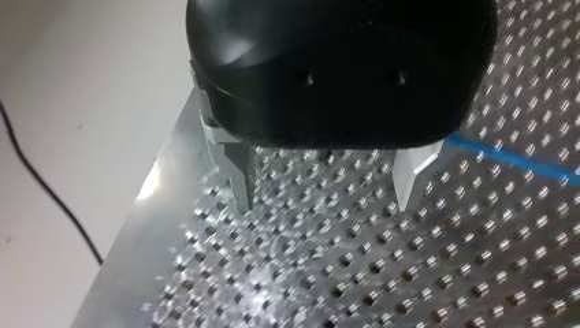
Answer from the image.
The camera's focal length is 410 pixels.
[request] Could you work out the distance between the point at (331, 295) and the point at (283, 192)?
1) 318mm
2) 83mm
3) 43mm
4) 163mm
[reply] 2
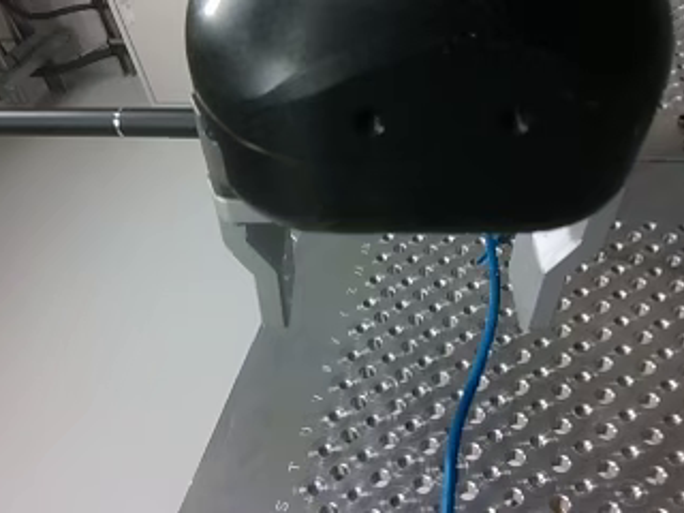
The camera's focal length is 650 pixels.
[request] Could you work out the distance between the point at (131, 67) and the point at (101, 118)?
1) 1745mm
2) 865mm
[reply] 1
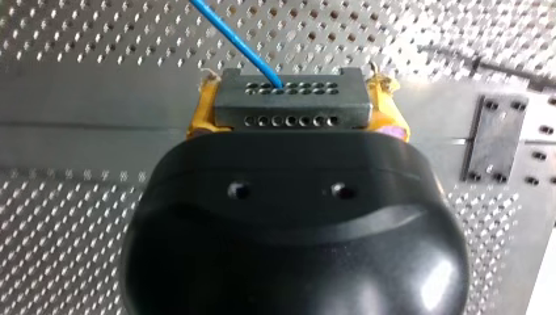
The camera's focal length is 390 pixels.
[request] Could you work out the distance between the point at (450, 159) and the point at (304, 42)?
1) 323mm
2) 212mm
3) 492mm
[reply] 2
